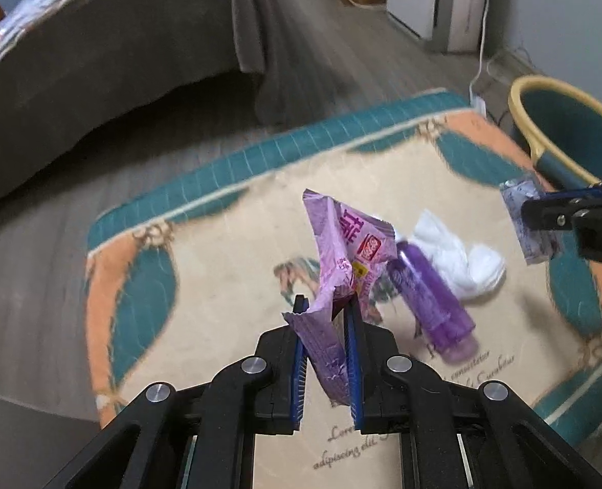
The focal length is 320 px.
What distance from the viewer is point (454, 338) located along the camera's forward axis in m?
0.19

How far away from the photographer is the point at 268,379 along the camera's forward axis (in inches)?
2.89

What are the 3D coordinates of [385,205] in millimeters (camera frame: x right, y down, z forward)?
(79, -37, 287)

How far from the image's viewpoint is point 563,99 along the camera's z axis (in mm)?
331

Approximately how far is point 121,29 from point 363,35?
0.88m

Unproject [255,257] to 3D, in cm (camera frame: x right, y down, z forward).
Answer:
(-4.0, 1.1, 28.0)

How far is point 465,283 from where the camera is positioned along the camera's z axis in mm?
221

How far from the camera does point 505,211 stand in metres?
0.26

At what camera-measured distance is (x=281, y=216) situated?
297 millimetres

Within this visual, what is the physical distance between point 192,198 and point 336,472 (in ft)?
0.93

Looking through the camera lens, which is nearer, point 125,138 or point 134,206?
point 134,206

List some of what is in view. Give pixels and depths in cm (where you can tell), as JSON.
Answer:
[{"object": "crumpled purple snack wrapper", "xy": [345, 248]}, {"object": "purple bottle", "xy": [429, 294], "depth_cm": 20.5}, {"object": "grey-skirted bed", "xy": [113, 22], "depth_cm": 48.5}, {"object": "small wrapper", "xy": [530, 243]}, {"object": "crumpled white tissue", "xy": [460, 257], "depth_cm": 24.0}]

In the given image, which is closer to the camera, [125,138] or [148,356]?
[148,356]

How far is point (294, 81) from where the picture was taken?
0.85 meters

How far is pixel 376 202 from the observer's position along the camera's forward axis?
0.950 feet

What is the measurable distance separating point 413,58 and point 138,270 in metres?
1.01

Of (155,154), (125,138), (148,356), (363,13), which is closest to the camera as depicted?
(148,356)

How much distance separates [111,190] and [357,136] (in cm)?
67.9
